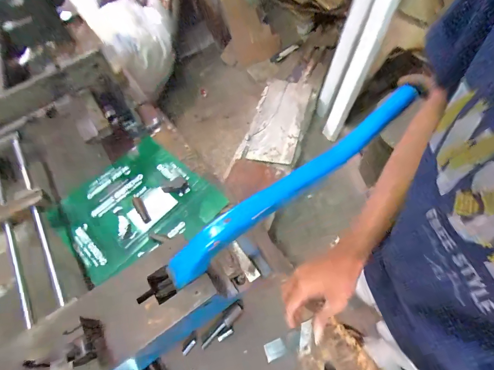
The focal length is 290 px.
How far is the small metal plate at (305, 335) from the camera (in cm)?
45.6
